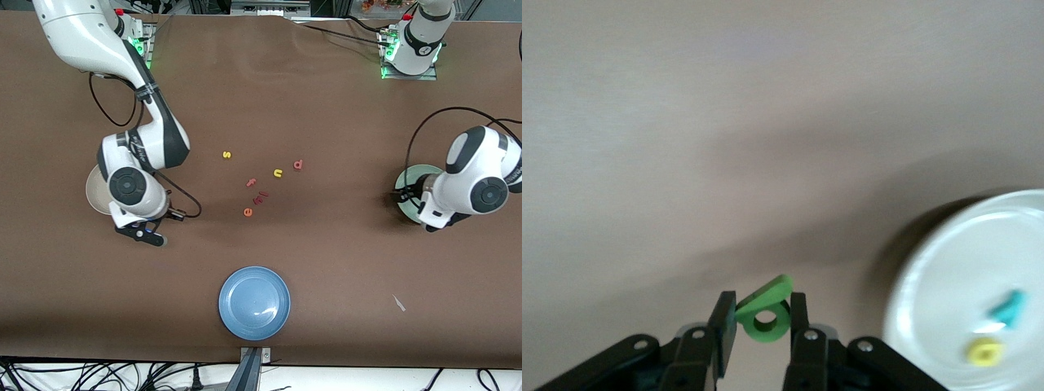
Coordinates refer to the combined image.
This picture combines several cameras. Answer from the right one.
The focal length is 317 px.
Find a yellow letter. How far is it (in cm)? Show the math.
Pixel: (985, 351)
Opposite edges: (985, 337), (985, 366)
Size in the image = 366 − 337 = 29 px
Real size ≈ 2.5 cm
Distance = focal length × real size ÷ size in the image = 317 × 2.5 ÷ 29 = 27.3 cm
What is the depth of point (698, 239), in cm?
22.5
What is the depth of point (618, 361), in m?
0.101
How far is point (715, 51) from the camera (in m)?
0.199
